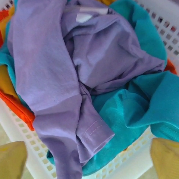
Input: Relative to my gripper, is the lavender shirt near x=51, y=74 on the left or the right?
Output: left
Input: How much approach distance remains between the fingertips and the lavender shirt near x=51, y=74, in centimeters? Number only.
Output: 9.3
